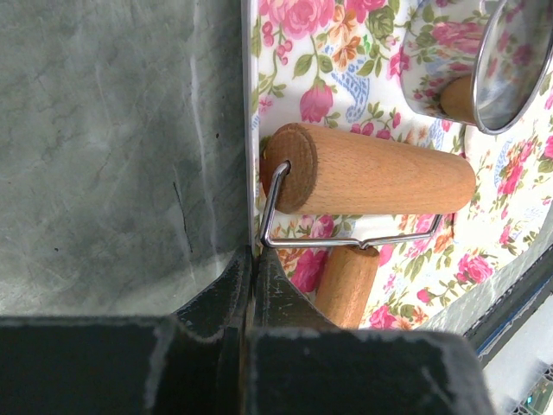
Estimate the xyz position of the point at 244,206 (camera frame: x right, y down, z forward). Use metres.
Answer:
(-0.013, 0.000, 0.151)

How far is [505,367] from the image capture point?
0.54 meters

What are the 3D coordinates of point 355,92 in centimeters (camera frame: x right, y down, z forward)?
(3.2, -4.6, 15.1)

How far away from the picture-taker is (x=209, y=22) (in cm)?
11.5

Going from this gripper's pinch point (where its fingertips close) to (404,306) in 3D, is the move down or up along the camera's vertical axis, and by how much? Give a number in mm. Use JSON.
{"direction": "down", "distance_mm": 48}

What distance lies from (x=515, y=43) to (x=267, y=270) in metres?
0.14

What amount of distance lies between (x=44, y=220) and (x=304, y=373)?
106mm

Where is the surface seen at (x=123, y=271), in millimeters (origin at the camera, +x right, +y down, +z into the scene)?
(-54, 22, 131)

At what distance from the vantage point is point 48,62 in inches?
3.77

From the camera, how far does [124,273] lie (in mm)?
132

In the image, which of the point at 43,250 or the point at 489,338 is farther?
the point at 489,338

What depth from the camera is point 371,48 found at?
0.15 m

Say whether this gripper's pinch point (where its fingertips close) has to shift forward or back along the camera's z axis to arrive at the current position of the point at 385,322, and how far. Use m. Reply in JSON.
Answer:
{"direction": "forward", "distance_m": 0.094}

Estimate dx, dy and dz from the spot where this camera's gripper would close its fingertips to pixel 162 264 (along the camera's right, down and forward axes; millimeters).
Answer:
(-36, 3, -10)

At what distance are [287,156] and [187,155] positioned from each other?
3.4 centimetres

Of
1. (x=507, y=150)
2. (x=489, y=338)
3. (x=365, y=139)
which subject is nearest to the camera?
(x=365, y=139)

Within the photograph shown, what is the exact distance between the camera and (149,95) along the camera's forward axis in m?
0.11

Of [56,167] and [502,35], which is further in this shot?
[502,35]

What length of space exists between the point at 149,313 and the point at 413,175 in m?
0.12

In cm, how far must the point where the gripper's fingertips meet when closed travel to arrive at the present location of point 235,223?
1.6

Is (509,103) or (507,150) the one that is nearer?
(509,103)

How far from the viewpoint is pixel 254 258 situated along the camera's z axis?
0.414 ft

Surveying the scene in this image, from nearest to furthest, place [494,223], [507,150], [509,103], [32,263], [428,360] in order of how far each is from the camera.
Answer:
1. [428,360]
2. [32,263]
3. [509,103]
4. [507,150]
5. [494,223]

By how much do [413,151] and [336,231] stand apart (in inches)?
2.02

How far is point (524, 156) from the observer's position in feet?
0.88

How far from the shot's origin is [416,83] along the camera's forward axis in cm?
15.8
